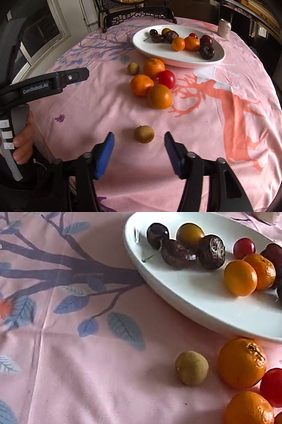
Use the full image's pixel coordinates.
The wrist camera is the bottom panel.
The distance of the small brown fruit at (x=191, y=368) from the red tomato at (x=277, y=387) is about 7 cm.
